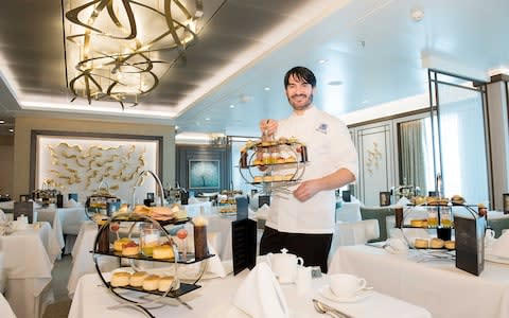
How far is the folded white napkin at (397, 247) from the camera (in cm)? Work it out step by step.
Opposite edges: (383, 246), (409, 249)
Physical size ≈ 12.2 cm
Apparent size = √((409 - 383)² + (249 - 246)²) = 26 px
Focal length ≈ 370 px
Depth = focal length · physical size / apparent size = 370 · 12.2 / 26 = 173.6 cm
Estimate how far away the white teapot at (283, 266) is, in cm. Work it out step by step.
Opposite edges: (267, 260), (303, 260)
Physical size ≈ 12.0 cm
Apparent size = 303 - 267 = 36 px
Depth = focal length · physical size / apparent size = 370 · 12.0 / 36 = 123.3 cm
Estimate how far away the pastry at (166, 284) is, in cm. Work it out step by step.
Opposite edges: (157, 283), (172, 283)
Physical size ≈ 4.2 cm
Apparent size = 172 - 157 = 15 px
Depth = focal length · physical size / apparent size = 370 · 4.2 / 15 = 103.6 cm
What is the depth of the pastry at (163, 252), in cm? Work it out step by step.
Opposite edges: (152, 252), (174, 252)
Physical size ≈ 6.1 cm
Apparent size = 174 - 152 = 22 px
Depth = focal length · physical size / apparent size = 370 · 6.1 / 22 = 102.6 cm
